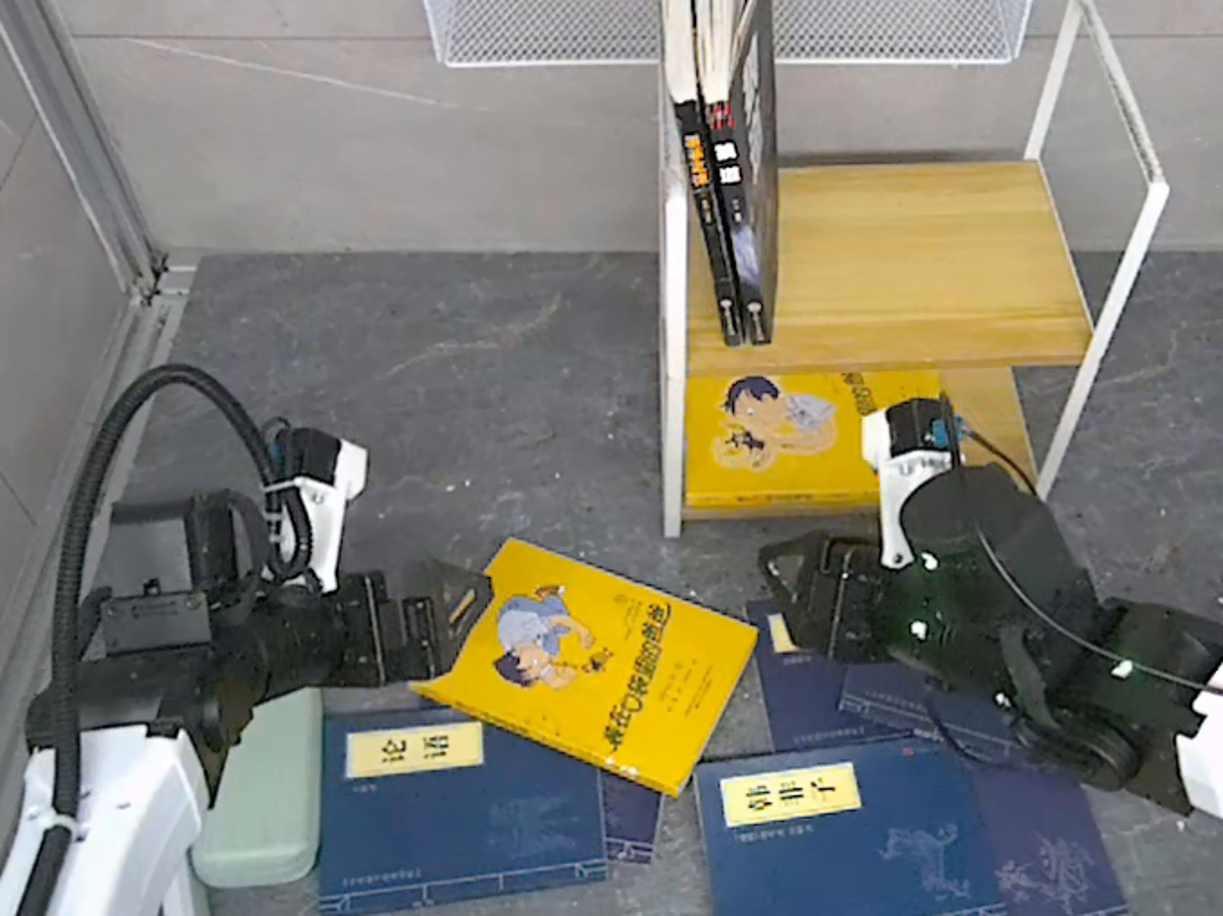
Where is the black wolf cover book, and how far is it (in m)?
(763, 251), 0.839 m
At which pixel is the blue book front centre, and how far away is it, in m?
(837, 855), 0.867 m
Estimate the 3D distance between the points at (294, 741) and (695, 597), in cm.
30.2
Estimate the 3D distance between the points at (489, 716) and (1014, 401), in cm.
49.1
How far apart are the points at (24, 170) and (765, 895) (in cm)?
81.6
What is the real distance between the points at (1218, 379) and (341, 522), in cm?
77.5
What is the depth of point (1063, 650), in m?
0.62
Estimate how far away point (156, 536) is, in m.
0.64
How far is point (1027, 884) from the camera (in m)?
0.86
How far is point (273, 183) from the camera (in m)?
1.22
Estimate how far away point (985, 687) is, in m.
0.64
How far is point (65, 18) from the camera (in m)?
1.09
